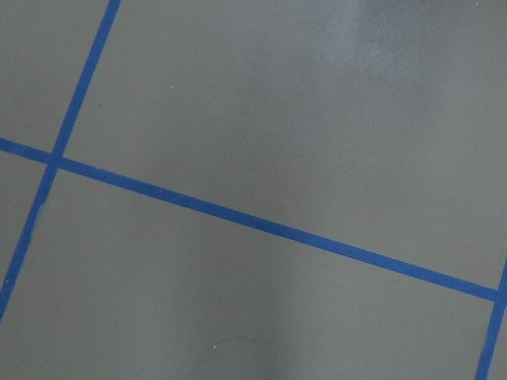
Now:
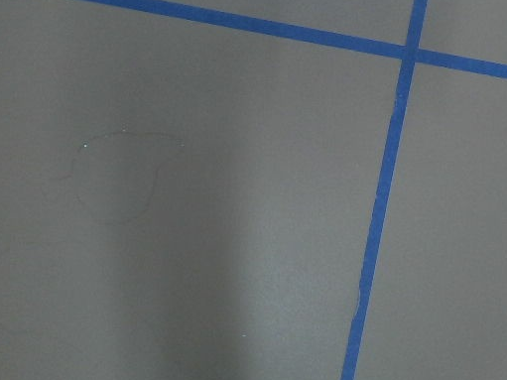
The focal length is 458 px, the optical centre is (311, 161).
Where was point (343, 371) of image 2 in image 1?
out of view
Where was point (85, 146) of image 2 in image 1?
[213, 347]
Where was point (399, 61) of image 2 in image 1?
[491, 303]
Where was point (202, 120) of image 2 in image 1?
[317, 336]
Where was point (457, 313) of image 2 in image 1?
out of view
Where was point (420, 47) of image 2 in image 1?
out of view
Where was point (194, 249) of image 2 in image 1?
out of view
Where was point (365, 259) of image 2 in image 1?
out of view
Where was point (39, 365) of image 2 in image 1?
out of view
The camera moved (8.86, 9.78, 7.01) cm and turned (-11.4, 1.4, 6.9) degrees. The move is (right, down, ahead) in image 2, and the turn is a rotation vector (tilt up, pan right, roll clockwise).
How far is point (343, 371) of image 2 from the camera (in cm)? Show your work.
In image 1: out of view, so can't triangulate
Depth ≈ 36.5 cm
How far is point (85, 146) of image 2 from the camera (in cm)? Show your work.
In image 1: (213, 347)
Lens distortion: small
Corrected for the turn = (213, 347) rotated by (11.4, -1.4, -6.9) degrees = (224, 259)
Disparity in x = 224 − 85 = 139 px
Pixels from centre = 224 − 311 = -87 px
Depth = (focal length × move right − pixels from centre × move ahead) / disparity = (458 × 8.86 − (-87) × 7.01) / 139 = (4057.88 − (-609.87)) / 139 = 4667.75 / 139 = 33.6 cm
